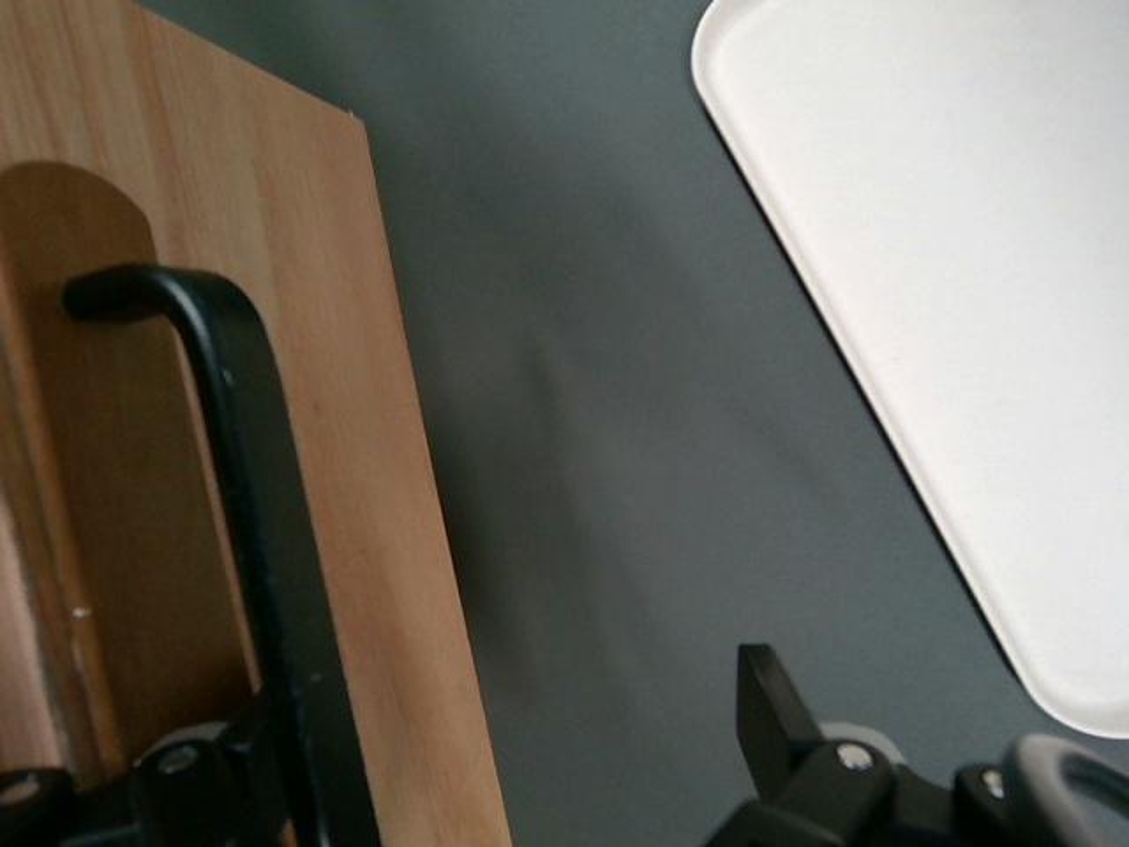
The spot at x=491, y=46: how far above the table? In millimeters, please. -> 0
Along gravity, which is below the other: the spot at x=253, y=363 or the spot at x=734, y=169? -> spot at x=734, y=169
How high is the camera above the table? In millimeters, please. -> 352
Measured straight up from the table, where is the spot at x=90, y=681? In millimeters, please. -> 282
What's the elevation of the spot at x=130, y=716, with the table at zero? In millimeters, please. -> 278
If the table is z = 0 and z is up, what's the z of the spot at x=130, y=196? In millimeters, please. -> 246
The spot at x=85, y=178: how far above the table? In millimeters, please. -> 256
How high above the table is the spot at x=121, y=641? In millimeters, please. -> 276
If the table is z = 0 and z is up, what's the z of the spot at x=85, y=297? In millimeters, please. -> 270
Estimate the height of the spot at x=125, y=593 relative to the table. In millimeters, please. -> 273
